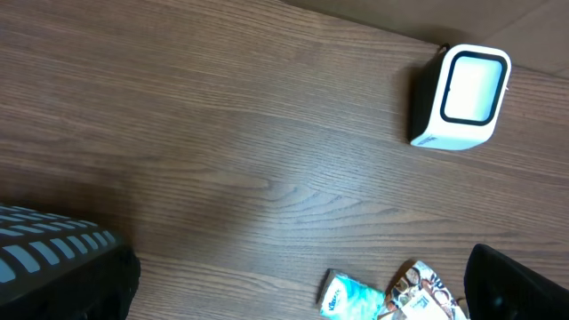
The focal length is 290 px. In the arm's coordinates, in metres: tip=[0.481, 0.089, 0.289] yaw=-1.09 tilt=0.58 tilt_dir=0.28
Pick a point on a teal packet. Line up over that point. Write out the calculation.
Teal packet: pixel (350, 301)
Where the gripper would land: (256, 209)
Error right in the image: about 0.120 m
Error up in the image: about -0.113 m
Image right, in the arm's axes = (cos(yaw), sin(yaw)) = (cos(-1.09), sin(-1.09)) = (0.462, -0.887)
Image up, in the arm's axes = (-sin(yaw), cos(yaw)) = (0.887, 0.462)
Move = error right * image right + error up * image up = 0.120 * (0.462, -0.887) + (-0.113) * (0.887, 0.462) = (-0.045, -0.159) m
Goal = tip + move = (0.481, 0.089) + (-0.045, -0.159) = (0.436, -0.070) m
Distance to move = sqrt((-0.045)^2 + (-0.159)^2) = 0.165 m
Lined up before the move (within 0.02 m)? 0.165 >= 0.02, so no
